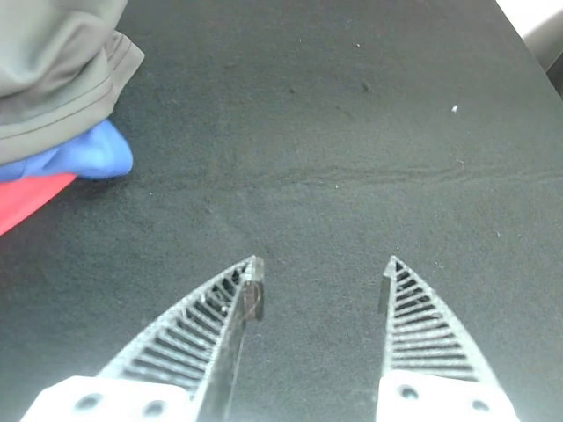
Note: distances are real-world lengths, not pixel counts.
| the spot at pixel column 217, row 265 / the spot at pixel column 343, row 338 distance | 0.087 metres |
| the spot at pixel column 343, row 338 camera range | 0.239 metres |
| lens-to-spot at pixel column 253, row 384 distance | 0.211 metres |
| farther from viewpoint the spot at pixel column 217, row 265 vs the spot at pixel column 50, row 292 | the spot at pixel column 217, row 265 |
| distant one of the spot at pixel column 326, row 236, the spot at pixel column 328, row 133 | the spot at pixel column 328, row 133 |
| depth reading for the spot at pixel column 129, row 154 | 0.240 metres |
